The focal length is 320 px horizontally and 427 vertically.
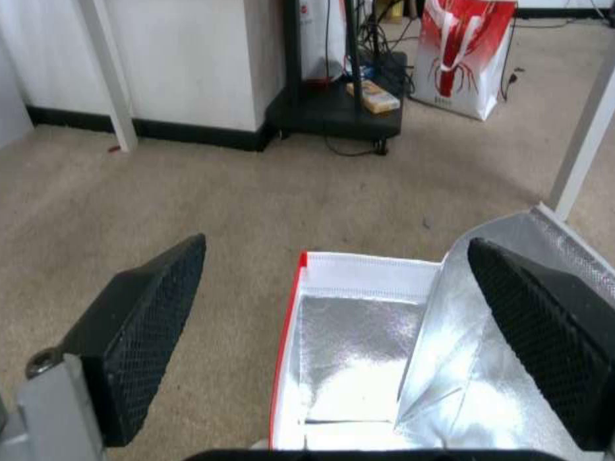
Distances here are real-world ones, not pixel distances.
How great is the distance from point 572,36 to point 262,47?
6.784ft

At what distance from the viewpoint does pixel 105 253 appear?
695 mm

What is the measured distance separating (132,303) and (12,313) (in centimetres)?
72.5

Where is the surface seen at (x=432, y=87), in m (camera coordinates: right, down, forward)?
(0.460, -0.396, 1.172)

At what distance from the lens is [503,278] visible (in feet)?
0.330

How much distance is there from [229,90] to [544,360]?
3.131 feet

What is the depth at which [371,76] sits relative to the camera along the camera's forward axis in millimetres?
1170

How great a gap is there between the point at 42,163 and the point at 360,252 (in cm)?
100.3

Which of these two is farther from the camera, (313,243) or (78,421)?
(313,243)

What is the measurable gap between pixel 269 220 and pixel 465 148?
2.116 ft

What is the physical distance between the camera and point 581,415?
74mm

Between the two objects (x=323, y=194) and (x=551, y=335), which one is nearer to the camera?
(x=551, y=335)

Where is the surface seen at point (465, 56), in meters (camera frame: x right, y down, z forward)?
(0.528, -0.436, 1.057)

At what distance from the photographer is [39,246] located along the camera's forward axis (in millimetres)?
721

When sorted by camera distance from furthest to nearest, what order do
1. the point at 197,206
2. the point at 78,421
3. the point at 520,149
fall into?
the point at 520,149 > the point at 197,206 > the point at 78,421

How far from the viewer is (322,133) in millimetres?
988

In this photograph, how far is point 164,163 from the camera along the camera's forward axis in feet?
3.160

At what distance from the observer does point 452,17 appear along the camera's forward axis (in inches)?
41.76

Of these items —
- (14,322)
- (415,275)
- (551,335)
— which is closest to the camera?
(551,335)

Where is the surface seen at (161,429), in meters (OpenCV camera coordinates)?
(-0.199, 0.204, 0.433)

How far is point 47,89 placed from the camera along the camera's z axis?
1116 millimetres

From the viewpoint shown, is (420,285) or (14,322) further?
(14,322)

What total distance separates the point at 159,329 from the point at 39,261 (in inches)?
31.84
